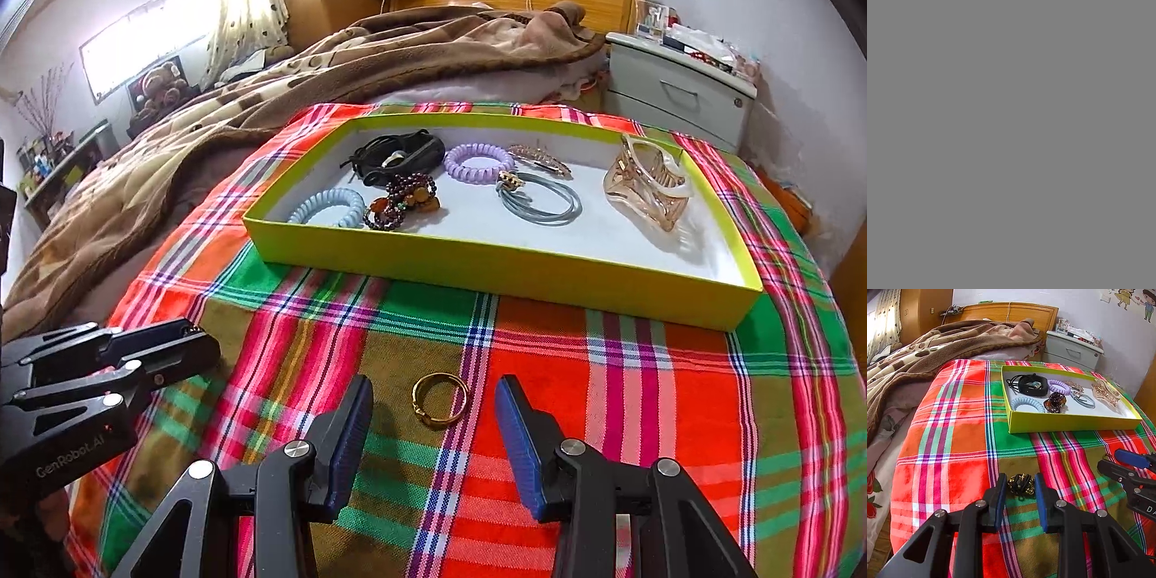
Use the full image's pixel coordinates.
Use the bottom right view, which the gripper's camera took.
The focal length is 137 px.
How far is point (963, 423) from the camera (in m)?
0.166
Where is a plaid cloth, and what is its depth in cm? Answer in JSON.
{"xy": [960, 440], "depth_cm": 14.8}
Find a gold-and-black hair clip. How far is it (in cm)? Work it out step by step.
Position in the image: (1021, 484)
Edges: (1020, 473), (1021, 500)
Size in the image = sqrt((1021 - 1020)^2 + (500 - 473)^2) = 27 px
Physical size ≈ 2.6 cm
Depth = focal length * physical size / size in the image = 137 * 2.6 / 27 = 13.2 cm
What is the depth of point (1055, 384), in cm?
27.0
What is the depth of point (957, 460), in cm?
13.1
